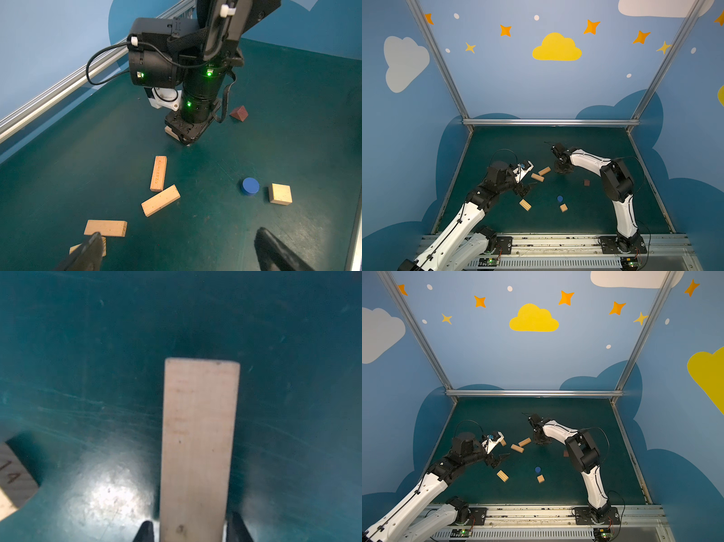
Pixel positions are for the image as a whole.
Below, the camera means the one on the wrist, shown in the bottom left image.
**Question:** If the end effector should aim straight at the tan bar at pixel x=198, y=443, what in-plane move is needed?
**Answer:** 0.8 centimeters right / 4.0 centimeters up.

